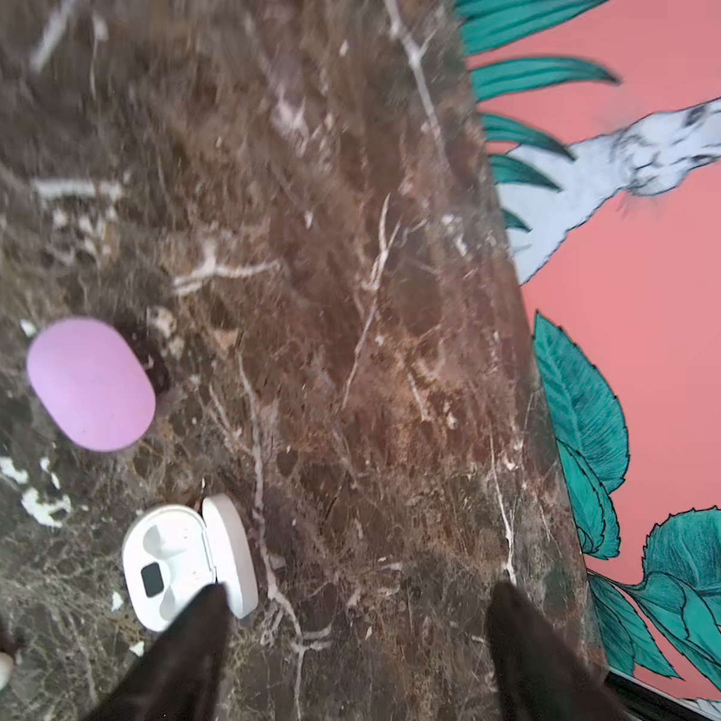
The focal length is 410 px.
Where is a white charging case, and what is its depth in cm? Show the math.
Pixel: (185, 549)
Endpoints: (125, 577), (249, 552)
Size in the image = √((249 - 125)² + (577 - 552)²) = 126 px
Real size ≈ 6.3 cm
Distance from the camera = focal length · real size / size in the image = 410 · 6.3 / 126 = 20.5 cm
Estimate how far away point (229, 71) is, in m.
0.255
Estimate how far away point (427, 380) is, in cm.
35.8
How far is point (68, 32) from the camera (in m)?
0.203
